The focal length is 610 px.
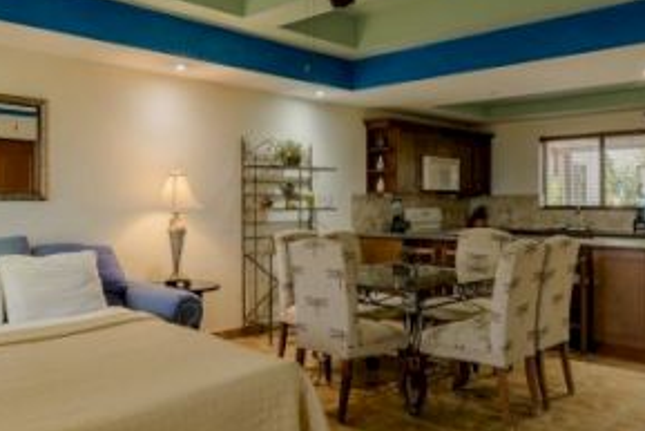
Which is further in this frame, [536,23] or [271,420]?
[536,23]

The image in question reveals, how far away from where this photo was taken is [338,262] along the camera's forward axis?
11.2ft

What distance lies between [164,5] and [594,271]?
3853 mm

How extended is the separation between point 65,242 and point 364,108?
11.9 feet

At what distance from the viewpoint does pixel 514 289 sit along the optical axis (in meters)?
3.36

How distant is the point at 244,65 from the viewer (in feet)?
15.5

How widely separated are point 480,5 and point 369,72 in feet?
4.27

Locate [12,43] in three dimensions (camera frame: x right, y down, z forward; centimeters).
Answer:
(-206, -114, 387)

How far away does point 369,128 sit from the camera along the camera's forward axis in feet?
22.5

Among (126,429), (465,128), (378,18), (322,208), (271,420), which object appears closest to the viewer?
(126,429)

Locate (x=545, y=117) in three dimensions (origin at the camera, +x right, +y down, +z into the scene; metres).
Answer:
(2.70, -1.21, 7.58)

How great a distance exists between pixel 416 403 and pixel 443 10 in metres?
2.96

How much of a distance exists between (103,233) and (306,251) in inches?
71.3

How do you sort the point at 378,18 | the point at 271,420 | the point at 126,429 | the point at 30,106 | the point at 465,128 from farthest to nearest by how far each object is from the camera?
the point at 465,128, the point at 378,18, the point at 30,106, the point at 271,420, the point at 126,429

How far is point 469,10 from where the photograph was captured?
4.65 meters

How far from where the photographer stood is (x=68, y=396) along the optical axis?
2.17 meters

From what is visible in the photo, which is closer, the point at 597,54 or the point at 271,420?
the point at 271,420

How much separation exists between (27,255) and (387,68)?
338cm

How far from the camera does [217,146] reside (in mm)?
5301

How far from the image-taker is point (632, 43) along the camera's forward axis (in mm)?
4197

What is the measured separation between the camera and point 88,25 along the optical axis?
3740 mm

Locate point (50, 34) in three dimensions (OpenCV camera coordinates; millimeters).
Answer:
(-1692, -1122, 3645)

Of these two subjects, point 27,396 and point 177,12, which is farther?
point 177,12
